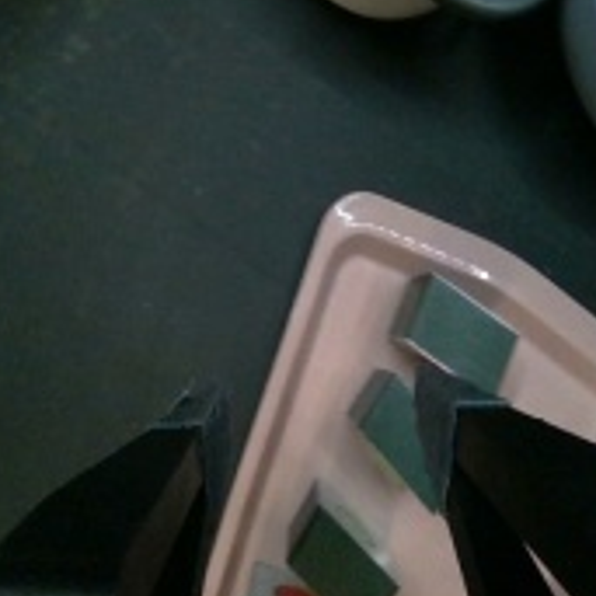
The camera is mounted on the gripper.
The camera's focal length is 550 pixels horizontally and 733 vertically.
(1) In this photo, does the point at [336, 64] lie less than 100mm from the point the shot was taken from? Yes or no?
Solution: no
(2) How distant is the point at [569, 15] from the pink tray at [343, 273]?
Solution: 110mm
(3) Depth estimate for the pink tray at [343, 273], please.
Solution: 230mm
